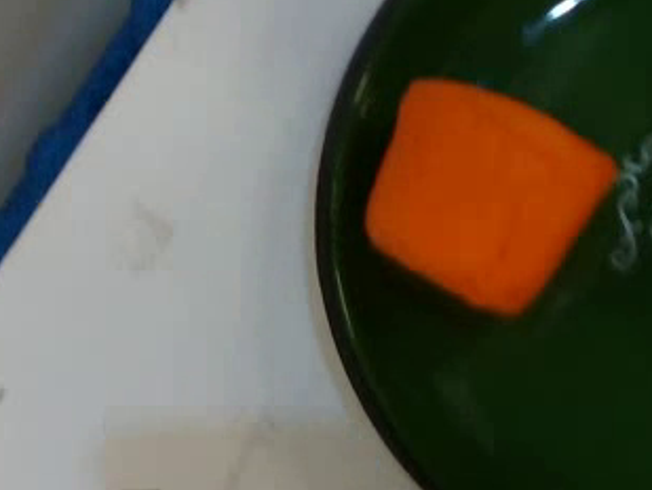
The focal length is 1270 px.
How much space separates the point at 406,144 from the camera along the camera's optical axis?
35.7 centimetres

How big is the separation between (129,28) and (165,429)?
0.34 metres

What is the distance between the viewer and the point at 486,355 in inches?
15.33

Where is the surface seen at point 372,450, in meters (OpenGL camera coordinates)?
(0.014, -0.063, -0.391)

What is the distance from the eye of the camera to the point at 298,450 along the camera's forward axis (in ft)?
1.30

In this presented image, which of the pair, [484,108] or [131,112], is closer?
[484,108]

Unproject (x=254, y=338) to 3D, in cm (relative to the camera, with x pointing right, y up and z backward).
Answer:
(-2.3, -3.0, -40.6)

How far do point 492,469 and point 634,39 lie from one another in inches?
5.43

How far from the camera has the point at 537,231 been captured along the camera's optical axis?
345 mm

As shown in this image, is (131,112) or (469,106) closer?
(469,106)

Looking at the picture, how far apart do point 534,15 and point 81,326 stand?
0.17m

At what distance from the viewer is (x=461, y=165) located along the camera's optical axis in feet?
1.13

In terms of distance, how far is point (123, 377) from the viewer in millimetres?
411

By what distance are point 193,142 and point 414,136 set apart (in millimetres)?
99

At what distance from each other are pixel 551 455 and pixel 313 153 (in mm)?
121

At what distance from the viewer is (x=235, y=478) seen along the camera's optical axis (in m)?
0.40

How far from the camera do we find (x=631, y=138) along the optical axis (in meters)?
0.40

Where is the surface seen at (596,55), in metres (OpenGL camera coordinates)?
(0.082, 0.057, -0.404)

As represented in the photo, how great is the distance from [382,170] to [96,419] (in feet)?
0.42

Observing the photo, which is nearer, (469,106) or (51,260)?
(469,106)

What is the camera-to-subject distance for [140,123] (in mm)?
431
